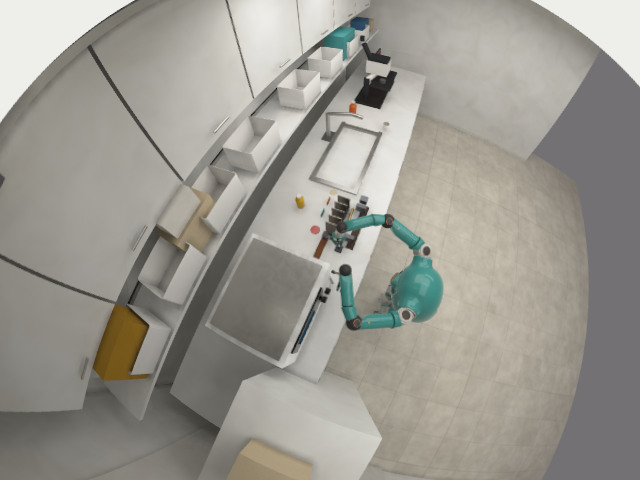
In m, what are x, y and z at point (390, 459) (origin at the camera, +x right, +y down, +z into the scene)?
(0.759, 2.364, 1.842)

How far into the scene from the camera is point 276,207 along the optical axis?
202.8cm

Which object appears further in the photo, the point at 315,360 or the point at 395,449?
the point at 395,449

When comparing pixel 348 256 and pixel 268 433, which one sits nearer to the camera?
pixel 268 433

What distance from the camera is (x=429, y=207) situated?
3000 mm

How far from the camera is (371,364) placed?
7.584ft

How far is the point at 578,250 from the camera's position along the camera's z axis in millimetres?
2579

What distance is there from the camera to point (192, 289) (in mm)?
1174

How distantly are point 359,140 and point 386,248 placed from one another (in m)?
1.262

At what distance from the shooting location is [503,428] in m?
1.787

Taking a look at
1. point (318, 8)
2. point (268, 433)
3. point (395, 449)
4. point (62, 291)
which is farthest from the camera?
point (395, 449)

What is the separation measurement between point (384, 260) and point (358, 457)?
7.202 feet

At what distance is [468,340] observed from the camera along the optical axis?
7.586 ft

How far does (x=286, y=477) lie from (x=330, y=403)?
55.9 cm

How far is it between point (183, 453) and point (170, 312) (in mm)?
1037

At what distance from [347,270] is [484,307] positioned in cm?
223.2

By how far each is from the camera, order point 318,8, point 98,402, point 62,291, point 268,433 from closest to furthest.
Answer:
point 62,291
point 268,433
point 98,402
point 318,8

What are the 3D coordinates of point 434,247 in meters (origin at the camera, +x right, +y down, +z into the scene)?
(1.390, 0.091, 2.782)

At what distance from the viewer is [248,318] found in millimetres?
1233

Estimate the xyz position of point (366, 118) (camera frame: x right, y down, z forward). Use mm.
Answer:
(505, -1319, 2431)

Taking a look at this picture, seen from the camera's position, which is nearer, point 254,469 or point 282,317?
point 254,469

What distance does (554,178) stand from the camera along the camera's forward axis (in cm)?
316.4

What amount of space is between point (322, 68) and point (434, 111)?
8.961 ft
